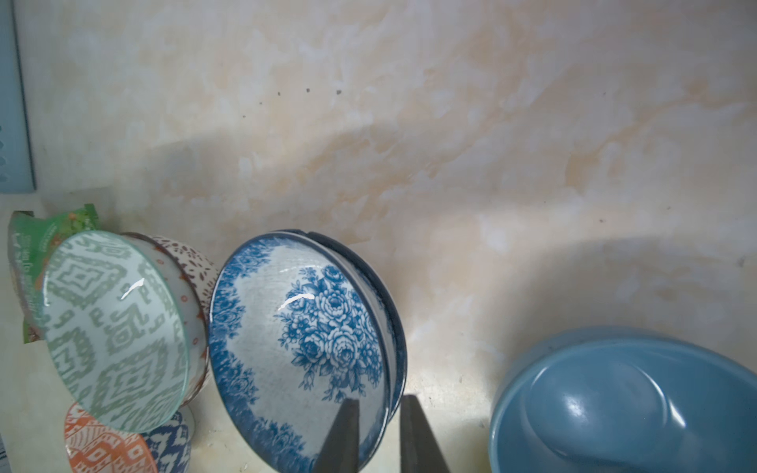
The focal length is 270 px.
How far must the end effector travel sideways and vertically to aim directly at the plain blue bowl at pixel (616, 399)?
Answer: 0.131 m to the right, 0.047 m down
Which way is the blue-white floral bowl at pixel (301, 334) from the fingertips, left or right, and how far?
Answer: 0.050 m to the left
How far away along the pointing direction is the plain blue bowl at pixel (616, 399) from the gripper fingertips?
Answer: 0.033 m
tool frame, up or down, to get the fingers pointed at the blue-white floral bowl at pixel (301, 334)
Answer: down
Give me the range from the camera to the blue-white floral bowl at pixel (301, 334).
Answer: 0.174 m
